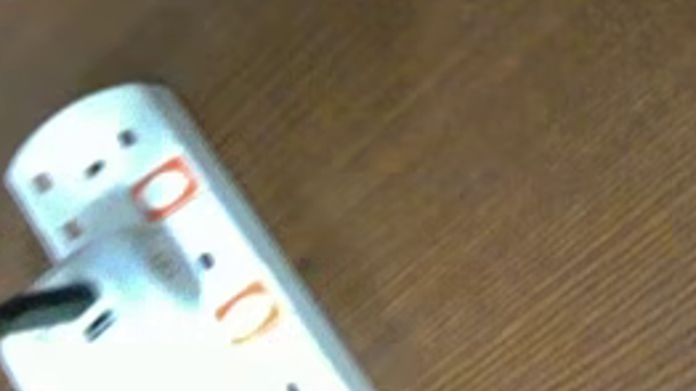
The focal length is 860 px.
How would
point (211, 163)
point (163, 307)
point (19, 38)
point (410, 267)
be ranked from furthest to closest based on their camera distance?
point (19, 38) > point (211, 163) > point (410, 267) > point (163, 307)

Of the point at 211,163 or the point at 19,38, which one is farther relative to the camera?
the point at 19,38

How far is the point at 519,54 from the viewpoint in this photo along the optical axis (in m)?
0.296

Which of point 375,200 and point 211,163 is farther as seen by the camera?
point 211,163

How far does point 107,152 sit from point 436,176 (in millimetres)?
124

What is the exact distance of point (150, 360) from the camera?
0.307m

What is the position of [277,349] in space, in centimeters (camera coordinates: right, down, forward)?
(-2.3, 5.3, 31.1)

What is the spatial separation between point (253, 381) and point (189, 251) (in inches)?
2.02

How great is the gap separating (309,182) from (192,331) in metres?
0.067

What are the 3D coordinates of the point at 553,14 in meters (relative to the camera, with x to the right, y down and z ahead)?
(0.072, -0.063, 0.290)

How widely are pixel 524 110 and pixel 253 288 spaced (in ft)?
0.373

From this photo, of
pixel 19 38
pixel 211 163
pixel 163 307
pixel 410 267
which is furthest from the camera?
pixel 19 38

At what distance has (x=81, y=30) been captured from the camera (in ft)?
1.247

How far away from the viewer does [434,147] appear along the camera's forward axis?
0.310 meters

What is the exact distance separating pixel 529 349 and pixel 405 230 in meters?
0.061

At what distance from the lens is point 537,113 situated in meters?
0.293

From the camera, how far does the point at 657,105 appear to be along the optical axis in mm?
275

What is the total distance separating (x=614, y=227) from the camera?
0.926 ft

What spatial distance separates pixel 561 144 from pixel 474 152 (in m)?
0.032

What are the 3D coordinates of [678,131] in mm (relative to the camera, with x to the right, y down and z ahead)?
(110, -21, 272)

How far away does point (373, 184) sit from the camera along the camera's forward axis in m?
0.320

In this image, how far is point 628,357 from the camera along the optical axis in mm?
281

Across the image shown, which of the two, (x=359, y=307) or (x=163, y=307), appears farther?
(x=359, y=307)
